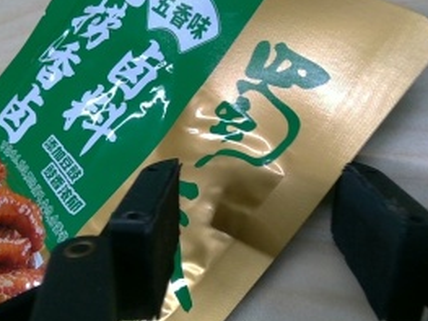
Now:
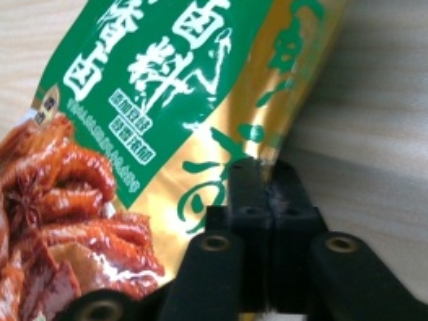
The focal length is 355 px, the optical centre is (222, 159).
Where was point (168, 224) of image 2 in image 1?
hidden
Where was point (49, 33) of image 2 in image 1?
out of view
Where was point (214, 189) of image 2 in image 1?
hidden
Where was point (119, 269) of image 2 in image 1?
hidden
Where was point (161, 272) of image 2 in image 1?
hidden
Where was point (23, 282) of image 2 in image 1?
out of view
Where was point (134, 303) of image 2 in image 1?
on the gripper
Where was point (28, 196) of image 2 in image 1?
out of view
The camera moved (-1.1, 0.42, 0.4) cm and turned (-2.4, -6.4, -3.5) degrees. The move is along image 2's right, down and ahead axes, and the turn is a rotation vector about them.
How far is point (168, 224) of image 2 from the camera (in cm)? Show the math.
Match in image 1: hidden, so can't triangulate
Estimated depth ≈ 10.5 cm
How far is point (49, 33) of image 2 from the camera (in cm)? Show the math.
Match in image 1: out of view, so can't triangulate
Estimated depth ≈ 19.8 cm
